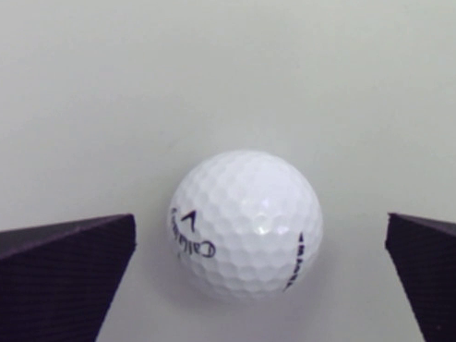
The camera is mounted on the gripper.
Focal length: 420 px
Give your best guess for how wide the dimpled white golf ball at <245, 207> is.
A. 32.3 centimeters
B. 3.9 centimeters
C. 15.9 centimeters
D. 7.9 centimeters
B. 3.9 centimeters
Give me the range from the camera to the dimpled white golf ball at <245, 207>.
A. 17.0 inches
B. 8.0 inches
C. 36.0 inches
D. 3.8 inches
D. 3.8 inches
